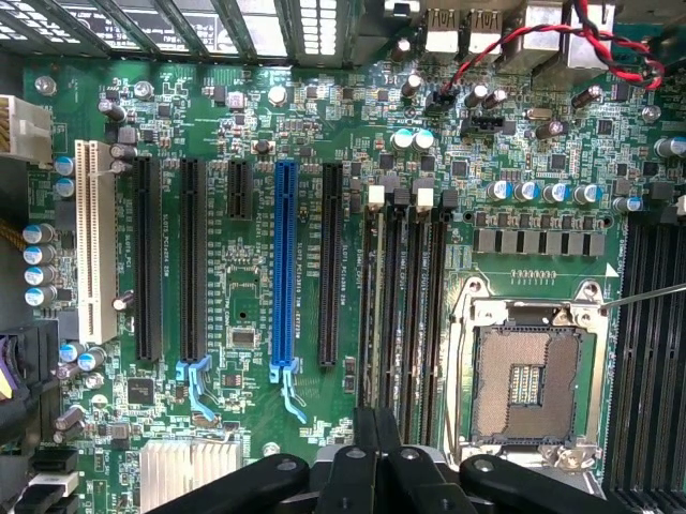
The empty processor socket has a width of 2.0 inches.
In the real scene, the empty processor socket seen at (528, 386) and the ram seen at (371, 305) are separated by 3.4 inches, point to point.
